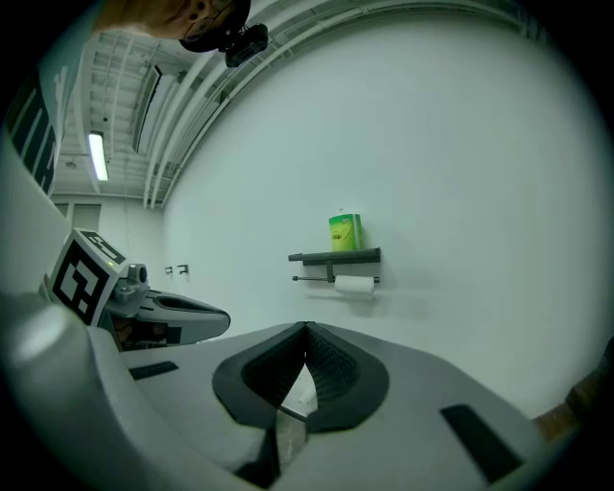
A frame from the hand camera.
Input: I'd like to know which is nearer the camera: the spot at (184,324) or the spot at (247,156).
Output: The spot at (184,324).
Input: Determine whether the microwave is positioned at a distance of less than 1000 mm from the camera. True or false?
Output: This photo doesn't show any microwave.
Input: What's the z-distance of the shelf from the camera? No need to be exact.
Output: ~403 mm.
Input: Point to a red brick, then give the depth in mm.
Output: This image doesn't seem to have a red brick in it.
